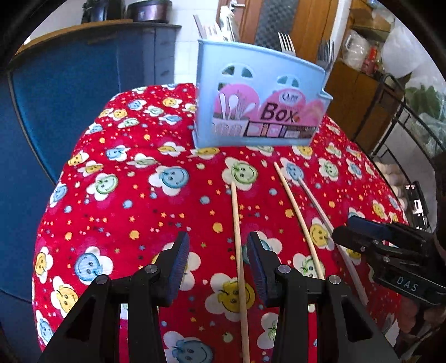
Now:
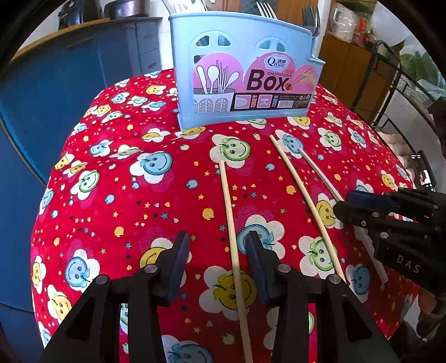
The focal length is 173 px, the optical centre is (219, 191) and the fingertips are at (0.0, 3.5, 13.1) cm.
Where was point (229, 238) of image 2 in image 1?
[236, 249]
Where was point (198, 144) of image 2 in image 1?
[212, 165]
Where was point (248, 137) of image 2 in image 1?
[256, 163]
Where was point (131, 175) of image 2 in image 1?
[150, 185]
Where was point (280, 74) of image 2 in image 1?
[291, 108]
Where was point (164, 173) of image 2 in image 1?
[181, 187]
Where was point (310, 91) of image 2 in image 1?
[316, 124]
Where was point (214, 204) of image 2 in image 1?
[223, 220]
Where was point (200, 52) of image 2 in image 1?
[224, 80]
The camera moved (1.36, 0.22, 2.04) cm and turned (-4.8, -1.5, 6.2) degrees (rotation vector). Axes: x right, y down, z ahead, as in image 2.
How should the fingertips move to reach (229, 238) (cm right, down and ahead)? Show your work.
Same point in image 1: (236, 249)
Lens distortion: small
Without the rotation = (236, 249) rotated by (4.8, 1.5, -6.2) degrees = (245, 231)
Parallax in x = 245 − 229 = 16 px
Pixels from centre = 245 − 219 = 26 px
Depth = (focal length × move right − pixels from centre × move ahead) ÷ parallax = (173 × 1.36 − 26 × 2.04) ÷ 16 = (235.28 − 53.04) ÷ 16 = 182.24 ÷ 16 = 11.4 cm
Right of the camera = (x − centre x) × depth ÷ focal length = (229 − 219) × 11.4 ÷ 173 = 0.7 cm
Down from the camera = (y − centre y) × depth ÷ focal length = (238 − 191) × 11.4 ÷ 173 = 3.1 cm
From the fingertips = (right, down, depth) − fingertips = (0.7, 3.1, 11.4) − (0.0, 3.5, 13.1) = (0.7, -0.4, -1.7) cm
Is that point where the fingertips would close? yes
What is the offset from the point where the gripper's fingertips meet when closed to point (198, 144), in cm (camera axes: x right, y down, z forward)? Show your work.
Same point in image 1: (212, 165)
Lens distortion: small
Without the rotation = (212, 165) rotated by (4.8, 1.5, -6.2) degrees = (213, 151)
Parallax in x = 213 − 198 = 15 px
Pixels from centre = 213 − 219 = -6 px
Depth = (focal length × move right − pixels from centre × move ahead) ÷ parallax = (173 × 1.36 − (-6) × 2.04) ÷ 15 = (235.28 − (-12.24)) ÷ 15 = 247.52 ÷ 15 = 16.5 cm
Right of the camera ≈ -2.1 cm
Down from the camera ≈ -4.6 cm
From the fingertips = (right, down, depth) − fingertips = (-2.1, -4.6, 16.5) − (0.0, 3.5, 13.1) = (-2.1, -8.1, 3.4) cm
Is that point where the fingertips would close? no
